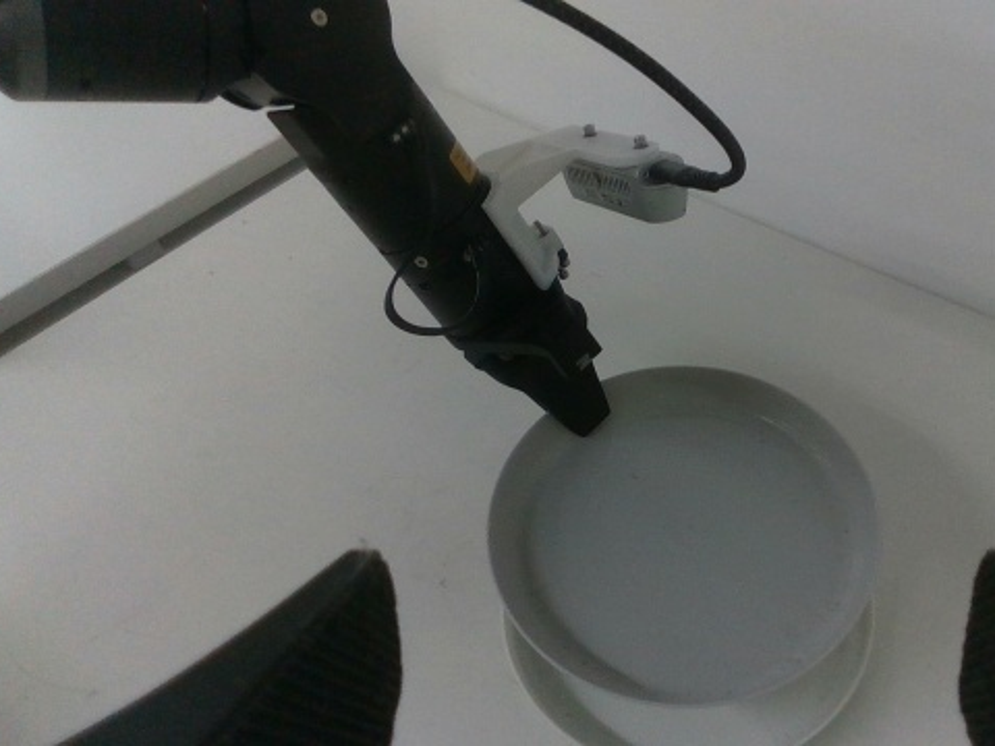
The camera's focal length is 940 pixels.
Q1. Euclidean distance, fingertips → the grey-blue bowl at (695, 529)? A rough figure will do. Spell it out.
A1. Forty centimetres.

